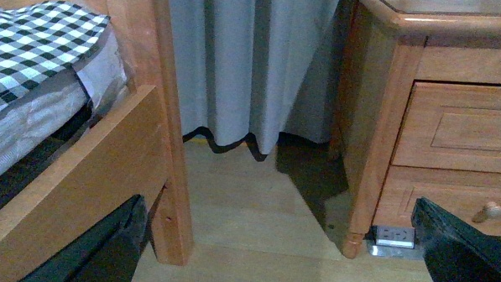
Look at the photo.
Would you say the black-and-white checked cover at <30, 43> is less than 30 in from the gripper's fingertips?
yes

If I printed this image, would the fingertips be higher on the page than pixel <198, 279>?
yes

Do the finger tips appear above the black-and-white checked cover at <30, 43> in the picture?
no

